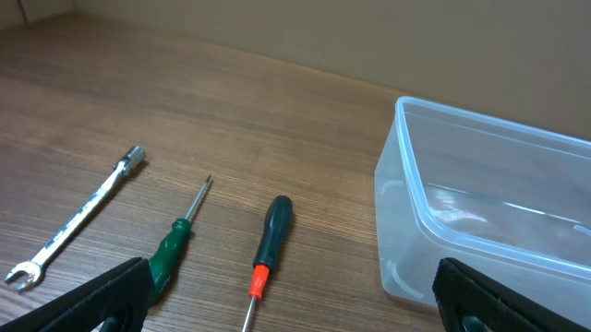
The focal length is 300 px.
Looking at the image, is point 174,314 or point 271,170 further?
point 271,170

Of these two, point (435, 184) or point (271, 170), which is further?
point (435, 184)

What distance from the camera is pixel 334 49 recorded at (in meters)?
0.556

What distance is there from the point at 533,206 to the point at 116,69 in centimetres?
59.5

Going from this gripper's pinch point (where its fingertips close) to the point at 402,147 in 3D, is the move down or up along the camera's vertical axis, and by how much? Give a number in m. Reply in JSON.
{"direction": "up", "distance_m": 0.050}

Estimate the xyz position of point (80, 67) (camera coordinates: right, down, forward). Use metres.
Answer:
(-0.309, -0.142, 0.425)

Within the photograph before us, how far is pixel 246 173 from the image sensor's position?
0.323 m

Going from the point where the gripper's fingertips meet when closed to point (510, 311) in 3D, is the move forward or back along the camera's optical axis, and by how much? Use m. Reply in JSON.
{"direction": "back", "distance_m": 0.032}

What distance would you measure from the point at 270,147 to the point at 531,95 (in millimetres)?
504

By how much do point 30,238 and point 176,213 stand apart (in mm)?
104

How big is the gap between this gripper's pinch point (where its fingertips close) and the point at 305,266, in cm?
16.3

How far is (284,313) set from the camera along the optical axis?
8.59 inches

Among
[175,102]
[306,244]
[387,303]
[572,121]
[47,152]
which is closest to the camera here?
[387,303]

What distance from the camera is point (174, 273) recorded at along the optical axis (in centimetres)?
22.5

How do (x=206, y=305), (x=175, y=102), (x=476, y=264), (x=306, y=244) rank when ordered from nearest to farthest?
(x=476, y=264)
(x=206, y=305)
(x=306, y=244)
(x=175, y=102)

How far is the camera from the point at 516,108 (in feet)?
1.836

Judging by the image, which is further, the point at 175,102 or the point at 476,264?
the point at 175,102

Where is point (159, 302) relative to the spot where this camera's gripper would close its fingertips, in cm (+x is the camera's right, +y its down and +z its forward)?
(-9.5, 6.1, 11.3)

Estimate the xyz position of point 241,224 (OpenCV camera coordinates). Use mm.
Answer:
(-49, 52, 272)

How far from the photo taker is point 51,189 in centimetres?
26.1

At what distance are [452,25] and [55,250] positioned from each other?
1.966 feet

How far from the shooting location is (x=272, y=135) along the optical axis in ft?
1.266

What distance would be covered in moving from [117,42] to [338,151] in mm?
428

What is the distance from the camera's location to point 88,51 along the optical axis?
46.8cm

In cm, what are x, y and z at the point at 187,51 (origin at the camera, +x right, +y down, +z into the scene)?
(-19.3, -20.7, 53.3)

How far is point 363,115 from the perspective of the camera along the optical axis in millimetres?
470

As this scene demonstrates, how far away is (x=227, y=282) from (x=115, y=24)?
575 mm
